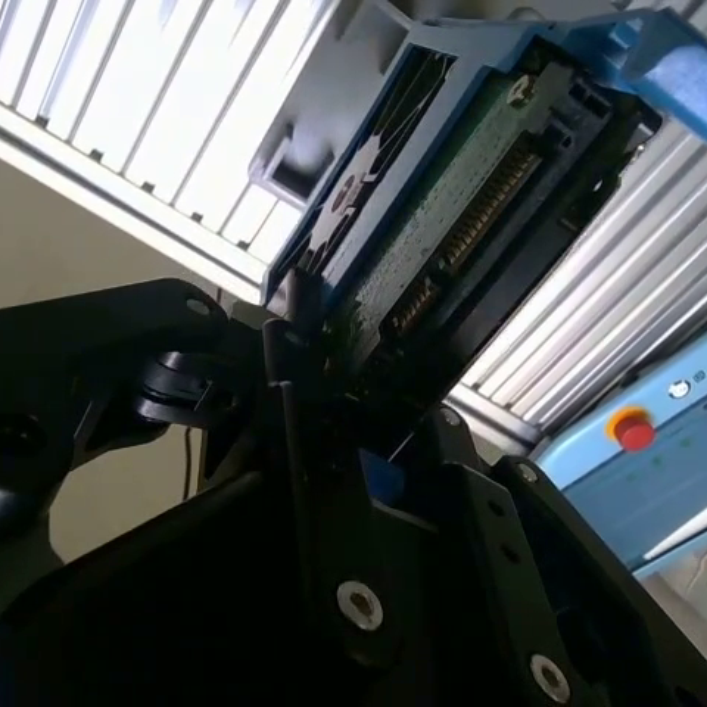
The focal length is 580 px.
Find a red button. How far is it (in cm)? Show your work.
Location: (634, 430)
Edge pixels: (618, 441), (651, 424)
Span in the image = √((651 − 618)² + (441 − 424)²) = 37 px
Real span ≈ 2.9 cm
Distance = focal length × real span ÷ span in the image = 580 × 2.9 ÷ 37 = 45.5 cm
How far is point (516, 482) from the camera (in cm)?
10.9
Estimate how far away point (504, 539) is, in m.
0.084
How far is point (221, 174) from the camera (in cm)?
41.8
